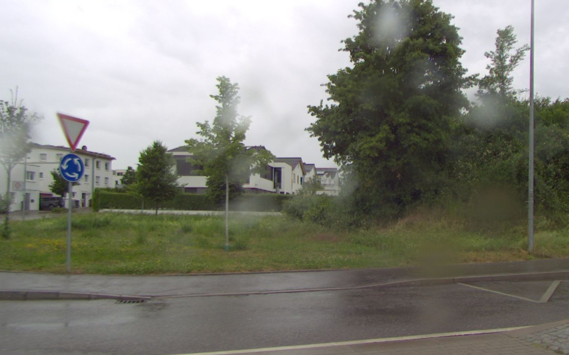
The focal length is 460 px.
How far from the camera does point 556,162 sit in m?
18.1

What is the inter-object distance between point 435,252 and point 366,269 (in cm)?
303

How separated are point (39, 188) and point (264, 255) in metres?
68.9

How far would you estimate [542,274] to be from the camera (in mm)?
10381

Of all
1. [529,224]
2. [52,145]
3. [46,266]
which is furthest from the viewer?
[52,145]

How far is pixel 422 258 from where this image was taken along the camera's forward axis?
494 inches

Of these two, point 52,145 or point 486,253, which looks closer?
point 486,253

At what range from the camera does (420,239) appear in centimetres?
1502

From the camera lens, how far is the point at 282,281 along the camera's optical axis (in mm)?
9826

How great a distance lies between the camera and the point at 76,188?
73127 millimetres

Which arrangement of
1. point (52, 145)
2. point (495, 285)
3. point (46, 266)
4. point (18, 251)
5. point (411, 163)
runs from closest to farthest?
point (495, 285) < point (46, 266) < point (18, 251) < point (411, 163) < point (52, 145)

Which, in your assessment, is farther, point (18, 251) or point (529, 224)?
point (529, 224)

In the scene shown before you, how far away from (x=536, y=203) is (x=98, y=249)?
15480mm

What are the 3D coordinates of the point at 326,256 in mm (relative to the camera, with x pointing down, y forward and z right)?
(2113, 12663, 1176)

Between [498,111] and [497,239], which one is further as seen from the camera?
[498,111]

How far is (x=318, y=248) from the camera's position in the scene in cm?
1502

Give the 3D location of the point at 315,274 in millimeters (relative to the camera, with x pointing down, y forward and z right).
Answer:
(2189, 10687, 745)

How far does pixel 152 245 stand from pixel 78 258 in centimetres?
228

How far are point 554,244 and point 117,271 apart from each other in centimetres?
1294

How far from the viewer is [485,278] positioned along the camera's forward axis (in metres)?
10.1

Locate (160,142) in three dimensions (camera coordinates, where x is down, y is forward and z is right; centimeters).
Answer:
(-249, 3572, -936)

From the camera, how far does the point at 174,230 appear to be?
64.6 feet

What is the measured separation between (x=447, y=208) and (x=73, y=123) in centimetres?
1355
